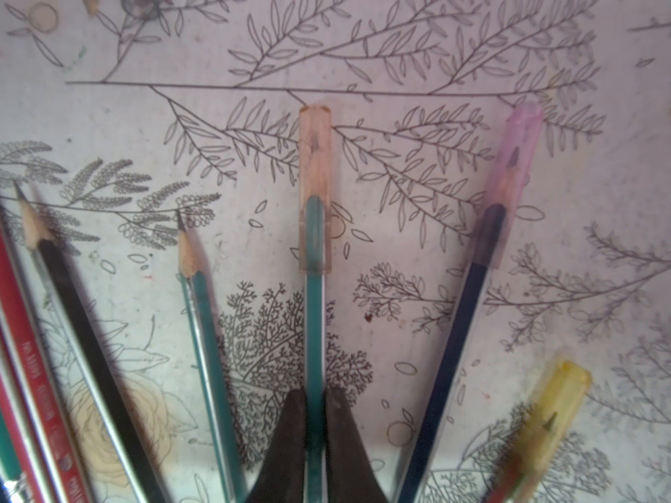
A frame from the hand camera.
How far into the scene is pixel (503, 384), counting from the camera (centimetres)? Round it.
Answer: 10
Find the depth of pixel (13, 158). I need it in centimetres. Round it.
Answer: 8
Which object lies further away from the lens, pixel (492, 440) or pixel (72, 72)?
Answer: pixel (492, 440)
